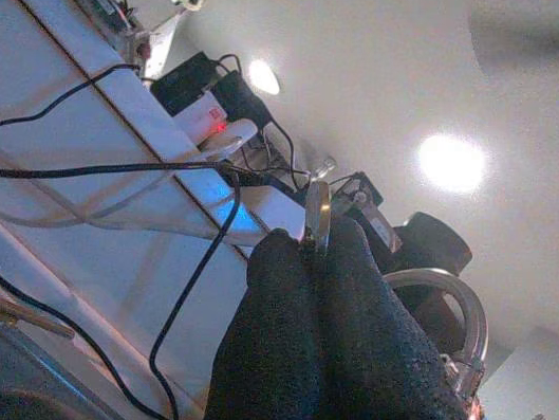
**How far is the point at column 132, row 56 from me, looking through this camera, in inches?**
around 16.2 inches

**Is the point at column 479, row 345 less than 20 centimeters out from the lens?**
no

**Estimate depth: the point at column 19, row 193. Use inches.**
around 16.1 inches

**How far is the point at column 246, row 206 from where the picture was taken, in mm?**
around 472 millimeters

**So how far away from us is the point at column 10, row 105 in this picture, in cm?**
around 39.3 centimeters

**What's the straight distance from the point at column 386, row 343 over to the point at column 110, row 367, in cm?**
around 45.3 centimeters

